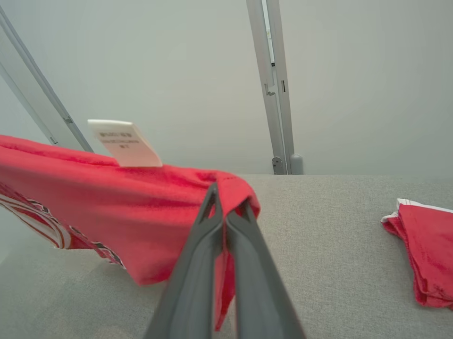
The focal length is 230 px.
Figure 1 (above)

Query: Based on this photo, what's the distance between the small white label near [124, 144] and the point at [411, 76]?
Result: 699 mm
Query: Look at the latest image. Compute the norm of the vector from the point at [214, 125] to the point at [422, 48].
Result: 598 mm
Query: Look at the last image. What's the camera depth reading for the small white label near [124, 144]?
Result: 118 mm
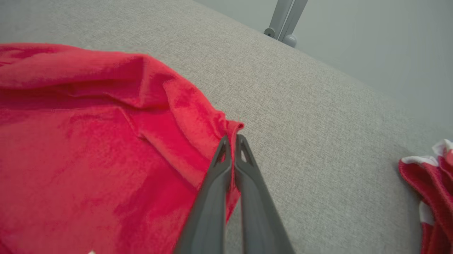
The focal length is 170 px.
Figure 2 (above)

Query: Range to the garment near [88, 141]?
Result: 128 mm
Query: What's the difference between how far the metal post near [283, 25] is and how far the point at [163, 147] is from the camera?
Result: 376 mm
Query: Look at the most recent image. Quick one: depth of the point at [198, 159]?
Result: 126 mm
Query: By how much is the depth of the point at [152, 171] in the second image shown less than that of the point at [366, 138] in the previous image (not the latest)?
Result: 574 mm
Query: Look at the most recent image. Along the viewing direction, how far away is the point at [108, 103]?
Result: 143 mm
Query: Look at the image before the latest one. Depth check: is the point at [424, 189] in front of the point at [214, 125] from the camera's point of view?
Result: yes
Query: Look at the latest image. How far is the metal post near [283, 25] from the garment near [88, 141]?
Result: 556 mm
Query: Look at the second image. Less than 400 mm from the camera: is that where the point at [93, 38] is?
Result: yes
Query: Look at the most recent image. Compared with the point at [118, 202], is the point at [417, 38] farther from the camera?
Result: yes
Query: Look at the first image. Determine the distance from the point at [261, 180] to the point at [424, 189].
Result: 311 mm
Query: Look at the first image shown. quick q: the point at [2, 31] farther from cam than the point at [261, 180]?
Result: yes
